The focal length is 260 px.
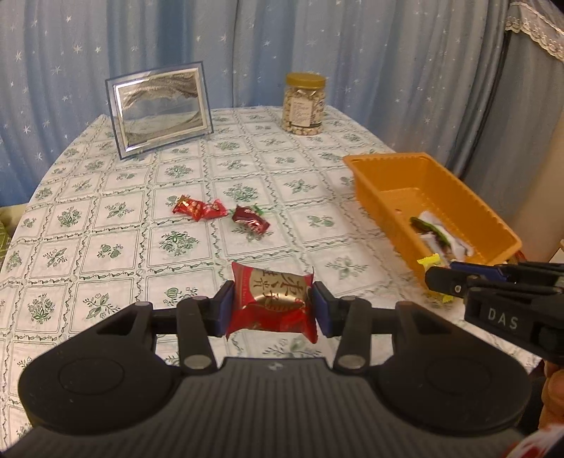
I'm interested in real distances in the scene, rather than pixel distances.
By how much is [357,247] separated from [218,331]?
283 millimetres

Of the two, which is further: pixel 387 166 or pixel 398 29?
pixel 398 29

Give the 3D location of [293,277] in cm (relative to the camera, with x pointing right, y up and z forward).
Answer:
(1.0, -3.0, 14.4)

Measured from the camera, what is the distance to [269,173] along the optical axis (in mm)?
462

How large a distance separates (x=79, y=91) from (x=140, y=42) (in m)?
0.24

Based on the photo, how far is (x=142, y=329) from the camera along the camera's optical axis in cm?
7.5

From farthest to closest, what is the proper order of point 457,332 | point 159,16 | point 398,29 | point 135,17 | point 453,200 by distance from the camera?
point 398,29 > point 159,16 > point 135,17 > point 453,200 > point 457,332

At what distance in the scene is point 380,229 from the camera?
0.37 meters

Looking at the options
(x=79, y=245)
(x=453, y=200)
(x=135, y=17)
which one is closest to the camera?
(x=79, y=245)

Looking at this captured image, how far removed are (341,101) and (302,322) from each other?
974mm

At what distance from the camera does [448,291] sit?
149 mm

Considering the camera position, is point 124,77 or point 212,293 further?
point 124,77

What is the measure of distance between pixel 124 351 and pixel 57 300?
29.8 cm

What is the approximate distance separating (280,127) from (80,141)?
0.54 m

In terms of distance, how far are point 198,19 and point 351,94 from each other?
0.63 metres

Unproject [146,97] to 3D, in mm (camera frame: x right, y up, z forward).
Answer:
(-263, 256, 448)

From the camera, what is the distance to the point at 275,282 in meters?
0.14

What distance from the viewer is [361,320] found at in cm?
8.3

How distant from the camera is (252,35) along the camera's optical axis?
0.62 meters

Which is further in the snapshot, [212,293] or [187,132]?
[187,132]

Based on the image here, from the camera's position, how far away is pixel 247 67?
0.69 m

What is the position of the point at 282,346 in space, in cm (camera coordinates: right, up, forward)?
(0.7, -12.1, 23.9)

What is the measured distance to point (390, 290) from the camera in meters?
0.29
